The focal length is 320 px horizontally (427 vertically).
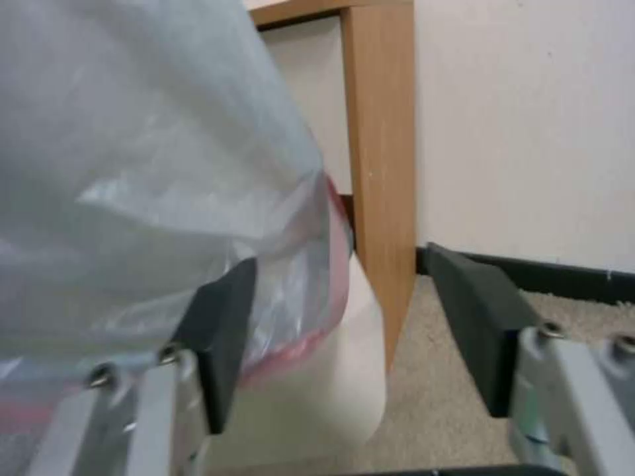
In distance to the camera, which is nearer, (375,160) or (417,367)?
(375,160)

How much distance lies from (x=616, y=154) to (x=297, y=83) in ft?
1.849

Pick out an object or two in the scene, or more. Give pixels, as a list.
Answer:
- trash can (318, 389)

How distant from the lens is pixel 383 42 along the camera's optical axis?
42.8 cm

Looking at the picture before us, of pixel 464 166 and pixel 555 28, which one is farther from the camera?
pixel 464 166

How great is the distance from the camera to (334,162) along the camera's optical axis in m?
0.396

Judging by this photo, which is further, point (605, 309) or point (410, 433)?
point (605, 309)

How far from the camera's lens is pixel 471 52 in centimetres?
58.0

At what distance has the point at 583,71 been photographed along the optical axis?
1.728 feet

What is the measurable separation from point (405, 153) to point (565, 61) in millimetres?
280

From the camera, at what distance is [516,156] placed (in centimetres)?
61.0

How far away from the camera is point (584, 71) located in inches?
20.74

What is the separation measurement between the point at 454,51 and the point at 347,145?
34.9 centimetres

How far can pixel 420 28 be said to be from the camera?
1.955 ft

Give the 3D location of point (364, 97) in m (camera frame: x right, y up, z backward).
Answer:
(0.055, 0.126, -0.378)

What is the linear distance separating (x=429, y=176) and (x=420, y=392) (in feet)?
1.098

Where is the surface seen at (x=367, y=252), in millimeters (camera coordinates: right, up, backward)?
(65, -12, -428)

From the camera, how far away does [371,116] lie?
0.406 metres
